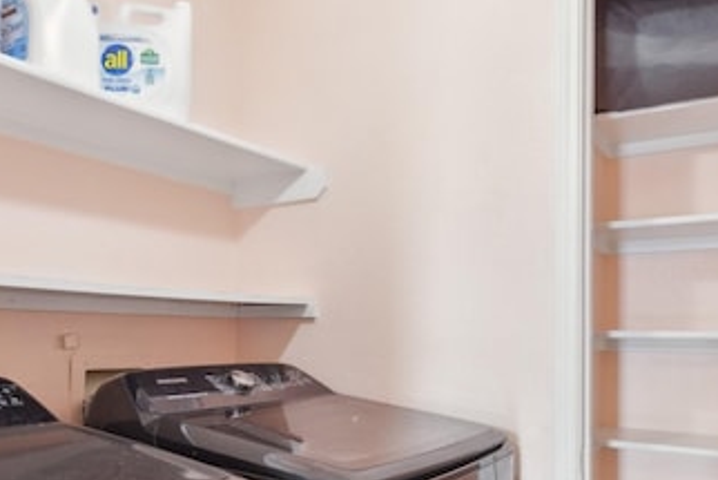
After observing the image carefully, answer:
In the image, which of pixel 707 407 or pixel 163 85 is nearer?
pixel 163 85

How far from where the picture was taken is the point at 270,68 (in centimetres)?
227

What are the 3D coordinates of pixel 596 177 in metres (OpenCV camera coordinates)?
(0.77, -0.19, 2.25)

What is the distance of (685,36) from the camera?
1980 millimetres

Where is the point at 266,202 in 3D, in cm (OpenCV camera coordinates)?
(-31, -12, 218)

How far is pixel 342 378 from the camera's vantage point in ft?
6.46

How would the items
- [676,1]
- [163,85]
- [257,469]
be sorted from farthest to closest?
[676,1] → [163,85] → [257,469]

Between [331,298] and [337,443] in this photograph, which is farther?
[331,298]

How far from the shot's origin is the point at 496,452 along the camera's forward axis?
1523 mm

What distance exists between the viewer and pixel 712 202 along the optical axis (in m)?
2.10

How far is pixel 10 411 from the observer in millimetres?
1228

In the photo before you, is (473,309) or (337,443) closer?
(337,443)

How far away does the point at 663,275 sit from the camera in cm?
214

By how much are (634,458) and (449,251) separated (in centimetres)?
96

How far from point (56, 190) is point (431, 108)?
1.04 meters

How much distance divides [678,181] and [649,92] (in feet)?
1.08

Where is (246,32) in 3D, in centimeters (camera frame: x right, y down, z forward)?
(-39, -70, 235)

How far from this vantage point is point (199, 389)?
1558 millimetres

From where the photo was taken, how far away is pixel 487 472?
1479mm

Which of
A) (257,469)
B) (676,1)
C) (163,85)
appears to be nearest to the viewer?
(257,469)

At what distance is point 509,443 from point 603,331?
27.2 inches

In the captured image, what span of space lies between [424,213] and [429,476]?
2.74 feet

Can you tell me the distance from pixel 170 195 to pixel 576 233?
1.17 m
